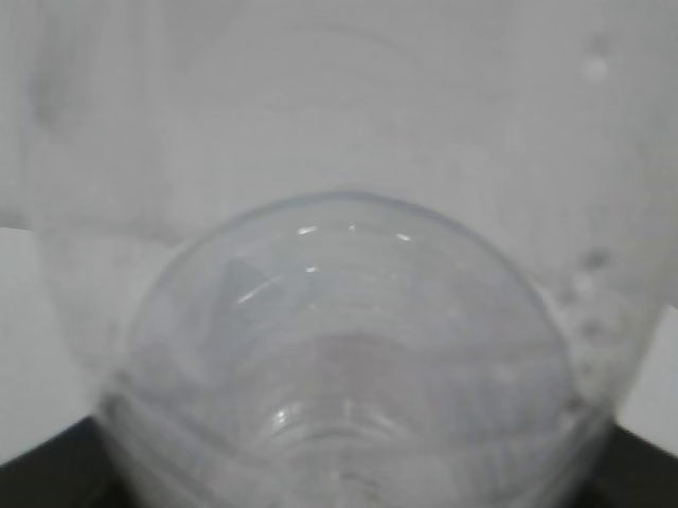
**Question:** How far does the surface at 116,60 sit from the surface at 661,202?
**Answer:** 43.0 cm

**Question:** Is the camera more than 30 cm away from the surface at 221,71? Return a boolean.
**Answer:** true

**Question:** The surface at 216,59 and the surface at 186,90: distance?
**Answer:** 3.5 cm

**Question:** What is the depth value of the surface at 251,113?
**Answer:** 39.8 cm

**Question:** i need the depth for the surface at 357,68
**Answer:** 37.2 cm

